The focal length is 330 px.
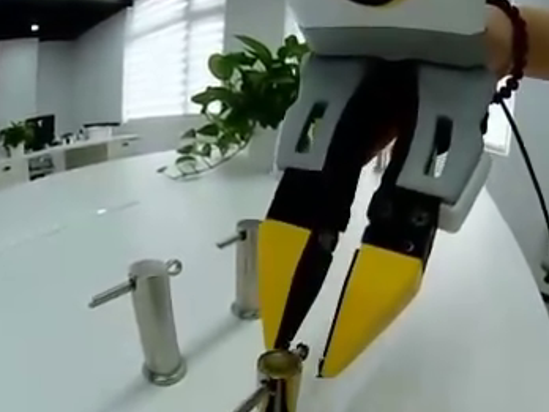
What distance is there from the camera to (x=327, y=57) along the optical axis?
140 millimetres

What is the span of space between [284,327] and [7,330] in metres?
0.215

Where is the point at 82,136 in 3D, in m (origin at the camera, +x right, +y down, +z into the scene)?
(-2.139, -0.898, 3.307)

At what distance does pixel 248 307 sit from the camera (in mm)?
217

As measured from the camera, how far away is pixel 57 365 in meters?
0.151

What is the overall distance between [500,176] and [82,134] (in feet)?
13.165

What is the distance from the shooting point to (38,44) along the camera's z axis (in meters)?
3.808

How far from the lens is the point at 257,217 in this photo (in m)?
0.445

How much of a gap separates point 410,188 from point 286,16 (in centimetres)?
291.6

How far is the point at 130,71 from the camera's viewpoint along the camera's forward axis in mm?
3737

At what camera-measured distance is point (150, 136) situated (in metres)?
3.613

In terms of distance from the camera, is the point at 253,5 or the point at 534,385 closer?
the point at 534,385

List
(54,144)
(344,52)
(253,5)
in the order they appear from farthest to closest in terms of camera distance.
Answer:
(54,144), (253,5), (344,52)

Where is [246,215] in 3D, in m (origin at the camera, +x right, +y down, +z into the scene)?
(-0.037, 0.012, 0.449)

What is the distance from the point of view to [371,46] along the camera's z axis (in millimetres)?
123

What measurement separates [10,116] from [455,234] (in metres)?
5.414

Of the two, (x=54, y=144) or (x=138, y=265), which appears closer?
(x=138, y=265)
